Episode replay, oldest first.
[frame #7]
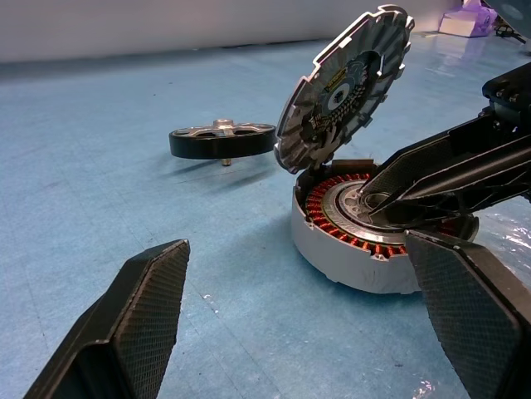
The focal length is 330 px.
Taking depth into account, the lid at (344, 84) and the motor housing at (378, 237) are 7.8 centimetres apart.
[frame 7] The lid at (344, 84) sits 16.3 centimetres from the camera.
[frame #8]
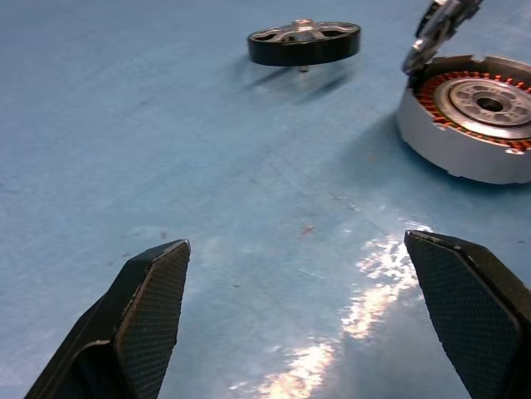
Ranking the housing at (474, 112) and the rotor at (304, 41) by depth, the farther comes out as the rotor.
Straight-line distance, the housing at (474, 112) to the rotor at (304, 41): 11.2 centimetres.
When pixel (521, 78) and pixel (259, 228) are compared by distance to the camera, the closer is pixel (259, 228).
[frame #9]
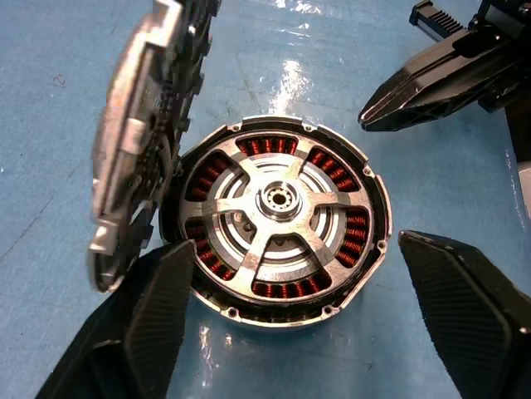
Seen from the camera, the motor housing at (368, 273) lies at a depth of 12.1 centimetres.
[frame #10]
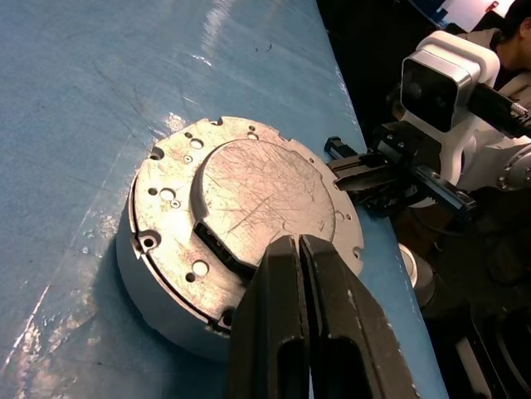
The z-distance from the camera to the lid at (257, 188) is 11.9 centimetres.
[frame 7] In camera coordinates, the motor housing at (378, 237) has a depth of 15.4 centimetres.
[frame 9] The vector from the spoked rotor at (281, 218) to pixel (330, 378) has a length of 7.6 centimetres.
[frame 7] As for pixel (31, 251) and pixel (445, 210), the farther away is pixel (31, 251).
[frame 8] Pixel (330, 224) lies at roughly 17.0 centimetres from the camera.
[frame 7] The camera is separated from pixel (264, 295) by 16.4 centimetres.
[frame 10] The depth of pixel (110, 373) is 11.0 centimetres.
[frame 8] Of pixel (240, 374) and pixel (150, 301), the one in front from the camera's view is pixel (150, 301).
